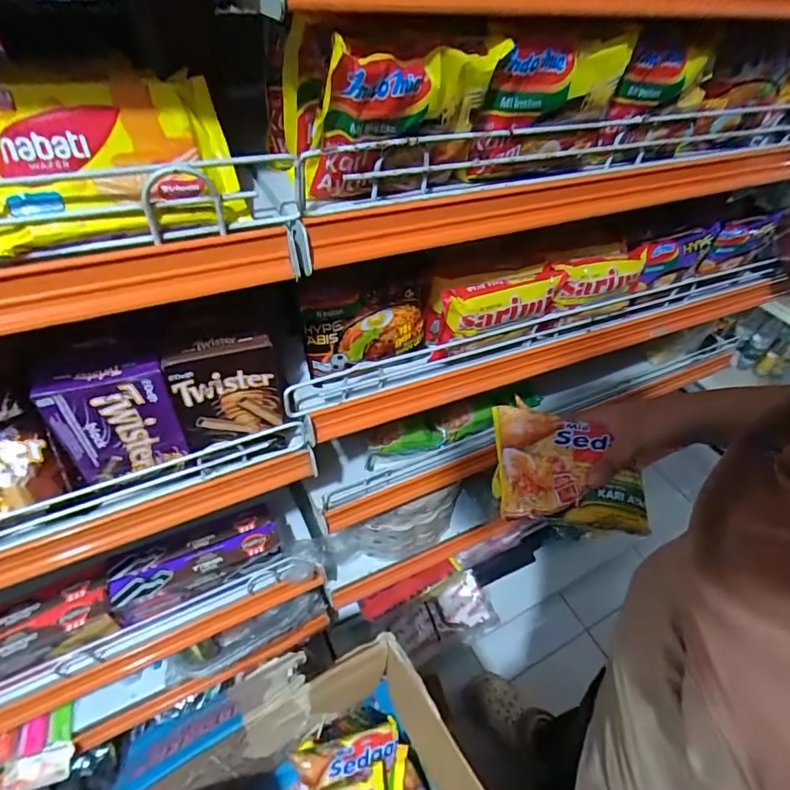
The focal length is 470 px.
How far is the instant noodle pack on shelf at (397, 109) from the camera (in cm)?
32.1
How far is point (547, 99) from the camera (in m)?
0.352
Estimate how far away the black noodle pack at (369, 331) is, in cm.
47.3
